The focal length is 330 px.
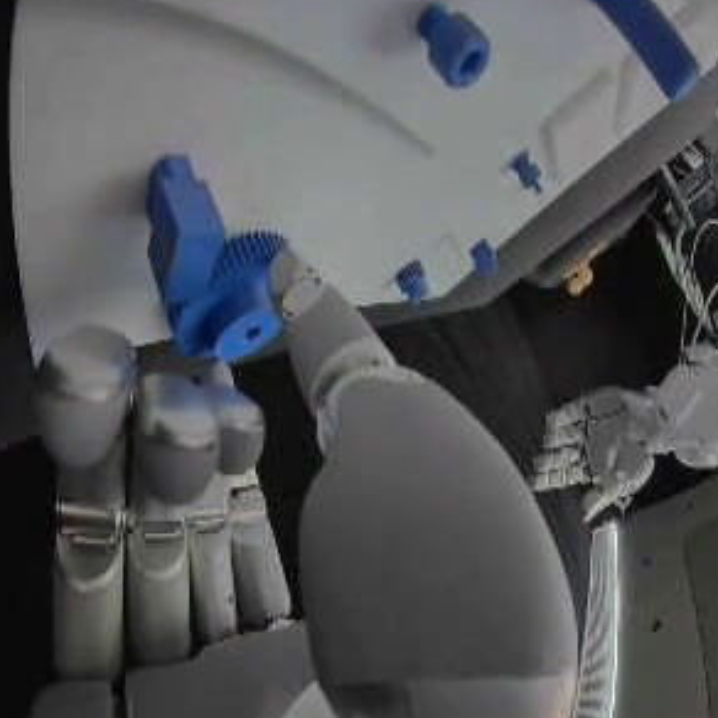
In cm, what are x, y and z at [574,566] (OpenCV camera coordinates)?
(148.7, 100.3, 181.1)

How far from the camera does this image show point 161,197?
0.067 metres

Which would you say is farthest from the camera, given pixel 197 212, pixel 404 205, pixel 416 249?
pixel 416 249

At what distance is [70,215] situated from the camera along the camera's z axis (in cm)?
6.1

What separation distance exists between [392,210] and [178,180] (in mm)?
117

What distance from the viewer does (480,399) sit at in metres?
1.507

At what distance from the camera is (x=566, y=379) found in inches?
96.52

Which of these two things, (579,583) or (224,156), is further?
(579,583)

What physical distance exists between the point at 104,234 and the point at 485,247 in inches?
11.38

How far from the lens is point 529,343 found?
101.14 inches

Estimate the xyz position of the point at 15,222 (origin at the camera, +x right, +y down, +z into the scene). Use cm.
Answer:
(-7.9, -3.2, 5.0)

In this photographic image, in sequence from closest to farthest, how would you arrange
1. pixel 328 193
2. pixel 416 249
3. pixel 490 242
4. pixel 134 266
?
pixel 134 266
pixel 328 193
pixel 416 249
pixel 490 242

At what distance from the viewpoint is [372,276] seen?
0.226m

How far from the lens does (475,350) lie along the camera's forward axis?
167.0 cm

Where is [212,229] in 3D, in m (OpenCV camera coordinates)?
(-0.031, -0.024, 0.068)

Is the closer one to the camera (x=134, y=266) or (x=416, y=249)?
(x=134, y=266)

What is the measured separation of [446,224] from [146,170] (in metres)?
0.191

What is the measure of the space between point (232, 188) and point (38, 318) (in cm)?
7.2

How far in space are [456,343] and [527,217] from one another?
125.5 centimetres

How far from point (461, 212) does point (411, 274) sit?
4.9 cm

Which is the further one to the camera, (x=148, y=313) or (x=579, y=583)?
(x=579, y=583)

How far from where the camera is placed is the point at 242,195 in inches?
3.96

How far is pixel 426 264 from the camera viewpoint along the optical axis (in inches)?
10.48
